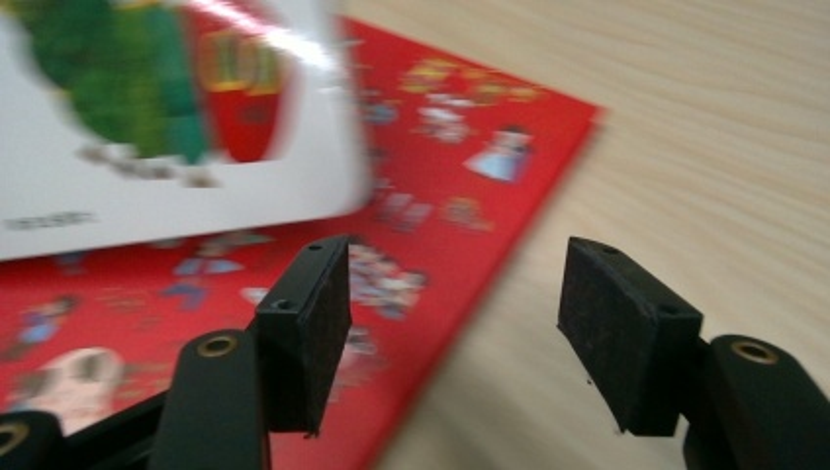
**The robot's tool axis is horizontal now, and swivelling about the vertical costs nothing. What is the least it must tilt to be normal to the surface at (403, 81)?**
90°

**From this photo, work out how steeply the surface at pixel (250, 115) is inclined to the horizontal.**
47°

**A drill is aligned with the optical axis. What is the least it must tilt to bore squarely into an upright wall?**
58°

